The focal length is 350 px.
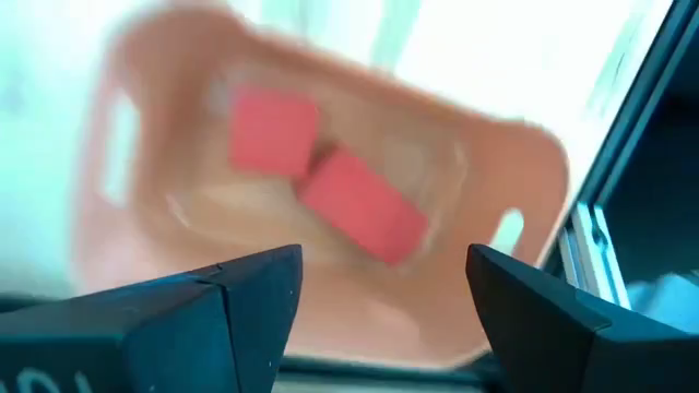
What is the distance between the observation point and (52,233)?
15.1cm

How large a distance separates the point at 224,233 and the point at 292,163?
5.3 centimetres

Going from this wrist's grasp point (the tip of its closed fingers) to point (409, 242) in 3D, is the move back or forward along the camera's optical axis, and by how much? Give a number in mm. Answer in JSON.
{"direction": "forward", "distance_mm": 59}

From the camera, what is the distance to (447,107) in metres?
0.17

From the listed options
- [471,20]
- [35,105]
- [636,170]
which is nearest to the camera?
[35,105]

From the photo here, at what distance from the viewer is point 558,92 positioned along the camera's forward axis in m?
0.18

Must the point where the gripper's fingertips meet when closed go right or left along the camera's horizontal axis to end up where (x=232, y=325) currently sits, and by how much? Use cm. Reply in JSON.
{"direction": "left", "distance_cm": 3.1}

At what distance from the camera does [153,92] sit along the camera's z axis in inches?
5.56

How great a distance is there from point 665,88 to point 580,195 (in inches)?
2.80

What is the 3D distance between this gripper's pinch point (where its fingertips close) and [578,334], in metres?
0.06

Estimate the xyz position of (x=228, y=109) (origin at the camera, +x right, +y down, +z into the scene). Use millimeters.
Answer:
(-52, -38, 149)

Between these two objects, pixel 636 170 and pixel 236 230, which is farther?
pixel 636 170

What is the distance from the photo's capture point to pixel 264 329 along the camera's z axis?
0.07 m

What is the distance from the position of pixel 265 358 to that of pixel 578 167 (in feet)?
0.65

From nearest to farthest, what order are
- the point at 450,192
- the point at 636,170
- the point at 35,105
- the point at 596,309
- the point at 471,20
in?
1. the point at 596,309
2. the point at 35,105
3. the point at 471,20
4. the point at 450,192
5. the point at 636,170

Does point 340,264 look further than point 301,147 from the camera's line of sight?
Yes

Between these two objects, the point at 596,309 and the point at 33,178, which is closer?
the point at 596,309

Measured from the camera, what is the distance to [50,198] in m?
0.15

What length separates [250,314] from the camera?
68 mm

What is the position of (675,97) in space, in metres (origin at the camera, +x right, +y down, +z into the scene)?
(0.179, -0.057, 0.195)

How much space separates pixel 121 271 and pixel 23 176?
54 millimetres

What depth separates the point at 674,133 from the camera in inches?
8.00

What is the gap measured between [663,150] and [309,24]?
21.3 centimetres

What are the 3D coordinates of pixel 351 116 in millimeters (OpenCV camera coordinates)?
(-1, -38, 161)

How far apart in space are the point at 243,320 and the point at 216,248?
11.3cm

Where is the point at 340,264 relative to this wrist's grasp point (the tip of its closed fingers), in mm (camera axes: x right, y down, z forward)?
(-17, 14, 69)

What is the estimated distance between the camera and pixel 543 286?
2.96 inches
